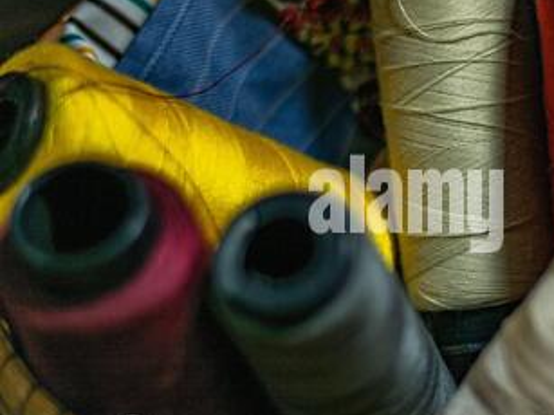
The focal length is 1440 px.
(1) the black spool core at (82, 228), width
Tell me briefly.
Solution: About 0.035 m across.
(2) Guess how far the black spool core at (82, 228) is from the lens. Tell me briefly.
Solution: 0.354 m or so.
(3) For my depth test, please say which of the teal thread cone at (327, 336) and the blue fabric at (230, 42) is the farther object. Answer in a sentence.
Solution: That's the blue fabric.
